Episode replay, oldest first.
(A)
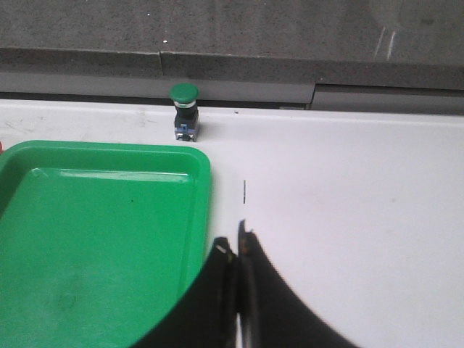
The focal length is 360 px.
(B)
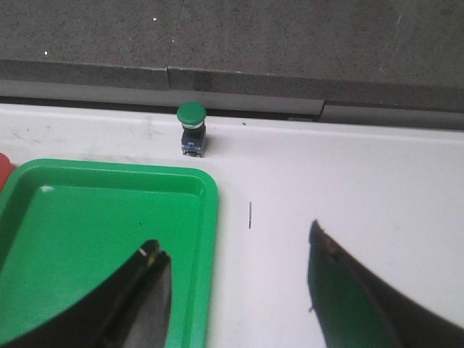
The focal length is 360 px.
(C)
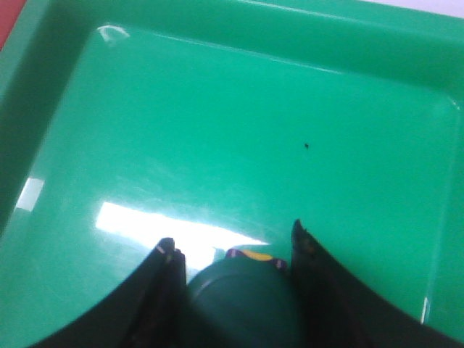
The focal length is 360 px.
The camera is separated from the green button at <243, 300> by 10 centimetres.
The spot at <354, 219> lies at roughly 18 centimetres from the camera.
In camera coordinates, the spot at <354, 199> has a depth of 19 centimetres.
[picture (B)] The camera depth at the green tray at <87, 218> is 45 centimetres.
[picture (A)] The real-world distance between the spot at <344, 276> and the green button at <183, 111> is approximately 28 centimetres.
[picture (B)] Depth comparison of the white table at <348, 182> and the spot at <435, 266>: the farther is the white table at <348, 182>.
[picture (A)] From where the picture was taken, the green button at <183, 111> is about 48 centimetres away.
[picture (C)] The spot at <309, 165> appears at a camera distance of 19 centimetres.
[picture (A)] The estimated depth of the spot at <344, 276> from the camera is 38 centimetres.
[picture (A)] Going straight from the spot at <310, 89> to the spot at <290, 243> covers 25 centimetres.
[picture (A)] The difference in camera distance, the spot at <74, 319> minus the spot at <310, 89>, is -21 centimetres.
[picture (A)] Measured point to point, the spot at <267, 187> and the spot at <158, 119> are 20 centimetres apart.
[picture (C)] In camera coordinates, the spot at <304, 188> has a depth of 19 centimetres.
